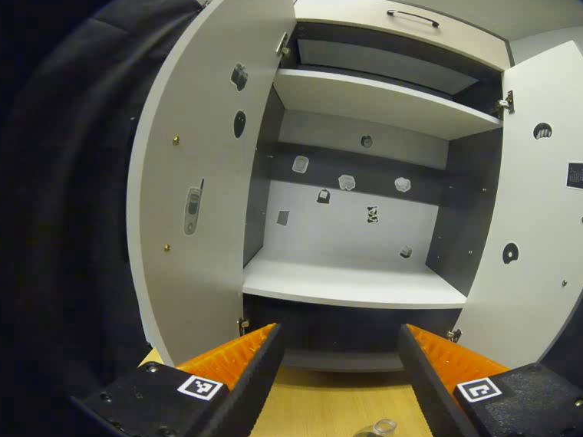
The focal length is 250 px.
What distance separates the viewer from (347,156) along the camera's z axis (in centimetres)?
62.4

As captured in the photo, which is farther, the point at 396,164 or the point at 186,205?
the point at 396,164

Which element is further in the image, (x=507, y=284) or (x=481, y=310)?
(x=481, y=310)

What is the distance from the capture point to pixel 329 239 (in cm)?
66.3

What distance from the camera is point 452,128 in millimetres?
463

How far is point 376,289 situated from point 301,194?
1.141 ft

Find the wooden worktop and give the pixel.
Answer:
[315,418]

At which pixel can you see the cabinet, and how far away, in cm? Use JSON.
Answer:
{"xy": [383, 173], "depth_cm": 61.3}

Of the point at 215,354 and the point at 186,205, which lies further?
the point at 186,205

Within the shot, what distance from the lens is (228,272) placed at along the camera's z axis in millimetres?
338

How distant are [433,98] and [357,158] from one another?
11.37 inches

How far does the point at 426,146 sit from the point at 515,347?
60.0 centimetres

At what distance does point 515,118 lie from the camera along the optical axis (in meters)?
0.272

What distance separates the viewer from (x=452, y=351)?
8.5 centimetres

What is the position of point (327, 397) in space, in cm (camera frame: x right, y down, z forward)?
(5.1, 46.2, 41.5)

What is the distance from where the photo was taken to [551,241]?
184 mm

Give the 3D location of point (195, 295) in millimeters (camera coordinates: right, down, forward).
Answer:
(-107, 91, 240)

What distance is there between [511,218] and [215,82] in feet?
1.531

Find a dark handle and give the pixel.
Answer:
(412,17)

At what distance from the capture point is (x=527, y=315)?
19.3 centimetres
